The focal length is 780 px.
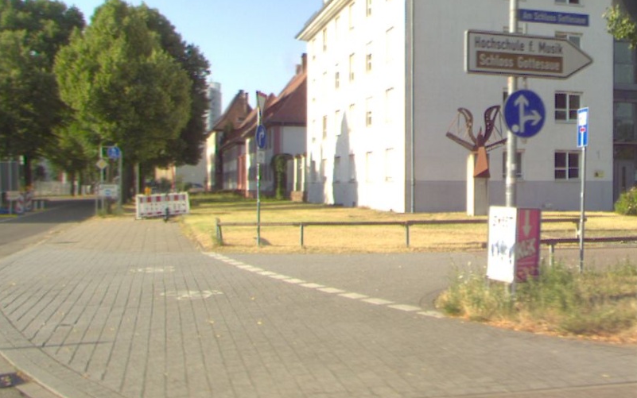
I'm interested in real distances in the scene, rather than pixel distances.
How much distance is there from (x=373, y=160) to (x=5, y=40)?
38907mm

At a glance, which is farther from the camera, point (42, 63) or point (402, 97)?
point (42, 63)

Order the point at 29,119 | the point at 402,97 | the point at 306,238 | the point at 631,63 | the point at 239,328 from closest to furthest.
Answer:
the point at 239,328, the point at 306,238, the point at 402,97, the point at 631,63, the point at 29,119

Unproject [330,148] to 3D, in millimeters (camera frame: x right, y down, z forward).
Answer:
(872, -3061, 49677)

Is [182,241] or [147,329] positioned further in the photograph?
[182,241]

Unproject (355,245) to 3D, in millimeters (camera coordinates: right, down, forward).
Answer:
(990, 1126, 19966)

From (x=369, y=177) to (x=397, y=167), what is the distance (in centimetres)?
564

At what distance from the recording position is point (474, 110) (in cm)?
3460

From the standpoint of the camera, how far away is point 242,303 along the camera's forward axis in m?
10.5

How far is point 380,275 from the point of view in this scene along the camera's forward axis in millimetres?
13790

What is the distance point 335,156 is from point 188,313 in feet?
127

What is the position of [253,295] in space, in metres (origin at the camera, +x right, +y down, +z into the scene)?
(-0.86, 1.30, 11.38)

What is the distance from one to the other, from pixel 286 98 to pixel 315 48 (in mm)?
23902

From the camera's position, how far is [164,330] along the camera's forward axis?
28.9ft

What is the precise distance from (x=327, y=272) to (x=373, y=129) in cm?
2545

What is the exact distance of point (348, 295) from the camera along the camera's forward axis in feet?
36.6

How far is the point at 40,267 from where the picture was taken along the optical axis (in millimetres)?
16348

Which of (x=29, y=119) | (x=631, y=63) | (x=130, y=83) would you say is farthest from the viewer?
(x=29, y=119)

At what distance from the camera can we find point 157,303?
1085cm

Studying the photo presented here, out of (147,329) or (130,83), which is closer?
(147,329)

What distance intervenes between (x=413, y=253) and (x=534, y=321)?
9898 millimetres

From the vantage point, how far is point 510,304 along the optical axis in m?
8.69

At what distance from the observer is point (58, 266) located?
53.9 ft
